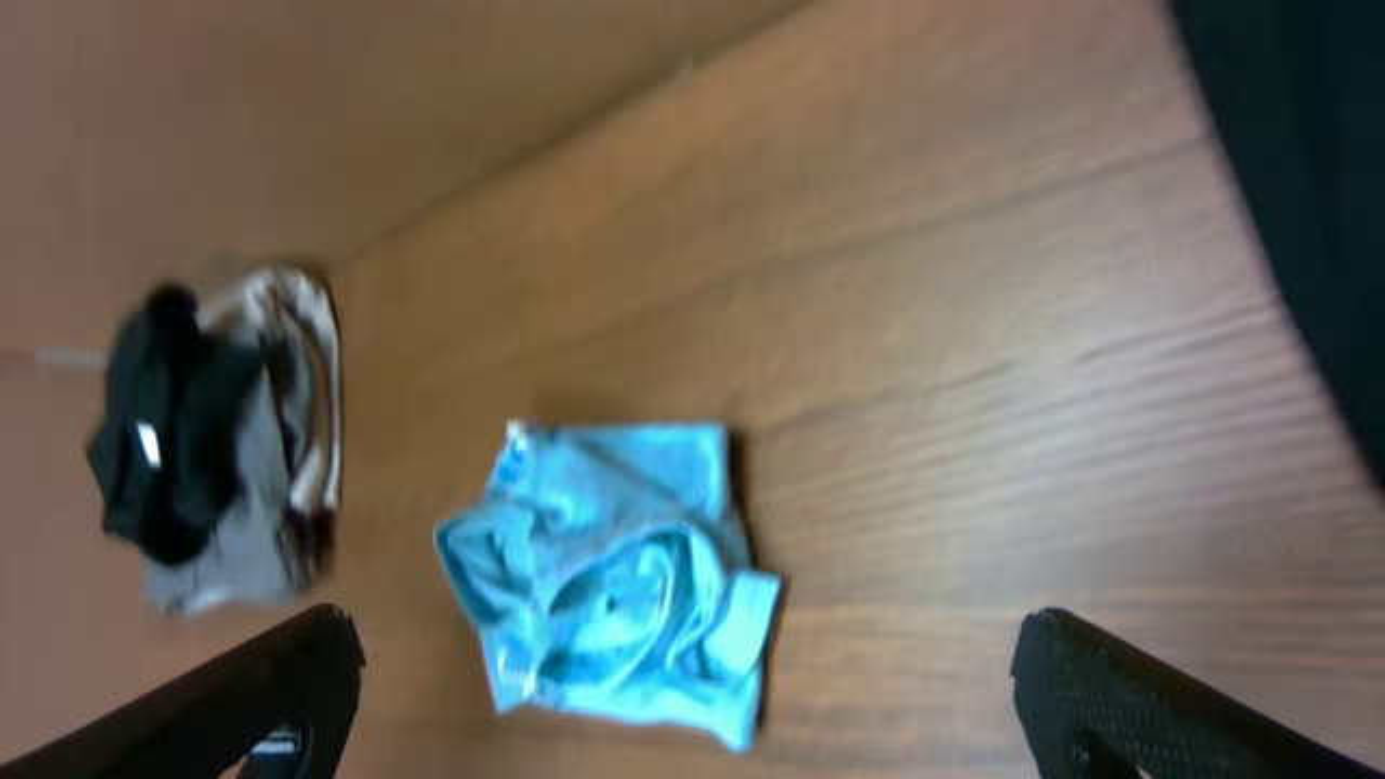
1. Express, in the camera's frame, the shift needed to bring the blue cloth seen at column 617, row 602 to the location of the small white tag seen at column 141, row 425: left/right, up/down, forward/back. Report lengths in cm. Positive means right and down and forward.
(-40.8, -10.2, 14.0)
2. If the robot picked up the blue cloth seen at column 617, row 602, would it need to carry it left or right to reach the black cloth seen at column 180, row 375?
left
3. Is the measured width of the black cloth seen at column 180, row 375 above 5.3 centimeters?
yes
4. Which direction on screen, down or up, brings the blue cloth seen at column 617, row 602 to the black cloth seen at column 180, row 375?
up
